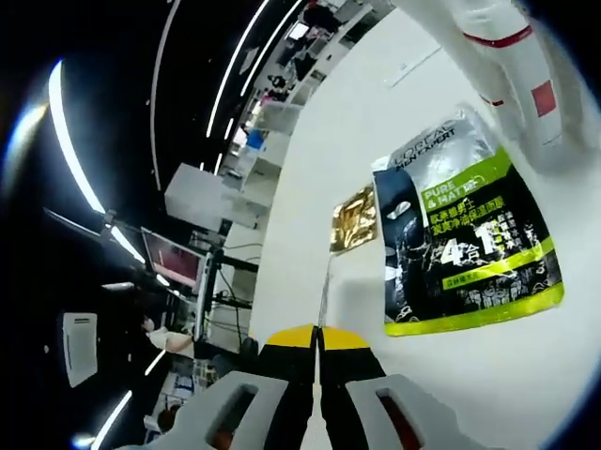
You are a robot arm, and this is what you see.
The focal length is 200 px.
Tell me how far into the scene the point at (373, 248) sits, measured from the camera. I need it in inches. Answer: It's 6.6 inches away.
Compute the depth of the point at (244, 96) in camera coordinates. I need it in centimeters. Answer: 433.5 centimeters.
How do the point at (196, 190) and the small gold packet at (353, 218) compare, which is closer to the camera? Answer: I'd say the small gold packet at (353, 218).
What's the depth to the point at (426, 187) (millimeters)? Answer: I'd estimate 126 millimeters.
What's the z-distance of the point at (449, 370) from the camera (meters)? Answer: About 0.073 meters from the camera.
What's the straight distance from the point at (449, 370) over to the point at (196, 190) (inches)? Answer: Straight line: 182.5 inches.
